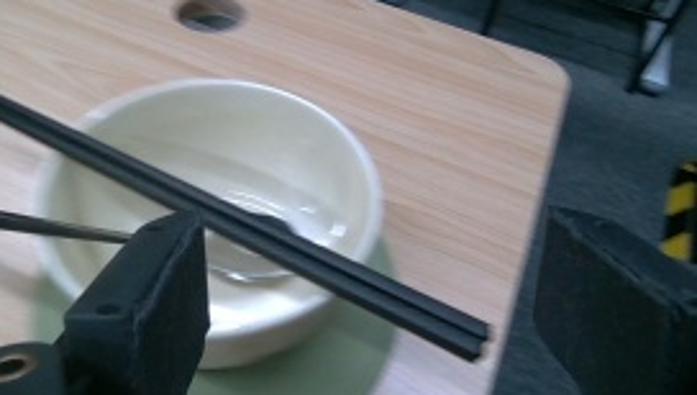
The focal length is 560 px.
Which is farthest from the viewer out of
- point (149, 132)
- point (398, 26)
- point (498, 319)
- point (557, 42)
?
point (557, 42)

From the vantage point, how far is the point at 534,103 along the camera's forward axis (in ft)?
1.238

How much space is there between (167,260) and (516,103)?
0.333 metres

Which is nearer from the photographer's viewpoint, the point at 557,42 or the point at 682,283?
the point at 682,283

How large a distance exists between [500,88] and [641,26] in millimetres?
1697

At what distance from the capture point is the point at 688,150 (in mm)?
1439

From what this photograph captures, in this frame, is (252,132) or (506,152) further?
(506,152)

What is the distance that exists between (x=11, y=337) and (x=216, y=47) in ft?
0.733

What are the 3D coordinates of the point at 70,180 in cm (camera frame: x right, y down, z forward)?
(-10.4, -0.6, 20.2)

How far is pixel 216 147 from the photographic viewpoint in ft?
0.815

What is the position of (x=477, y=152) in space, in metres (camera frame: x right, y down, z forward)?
(0.077, -0.027, 0.338)

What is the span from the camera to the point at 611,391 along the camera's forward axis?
0.261 ft

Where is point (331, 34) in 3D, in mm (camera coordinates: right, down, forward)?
(-12, -116, 400)

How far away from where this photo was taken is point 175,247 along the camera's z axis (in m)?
0.083

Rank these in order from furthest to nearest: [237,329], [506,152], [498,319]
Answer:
[506,152] > [498,319] > [237,329]

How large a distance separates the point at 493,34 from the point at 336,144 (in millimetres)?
1570

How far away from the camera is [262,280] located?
0.783 ft

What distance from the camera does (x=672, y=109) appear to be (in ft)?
5.071

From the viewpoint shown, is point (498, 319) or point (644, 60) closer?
point (498, 319)

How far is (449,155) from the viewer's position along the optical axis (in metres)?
0.333

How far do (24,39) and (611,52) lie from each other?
1.700 m

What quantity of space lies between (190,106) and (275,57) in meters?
0.147

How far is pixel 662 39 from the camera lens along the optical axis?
59.08 inches
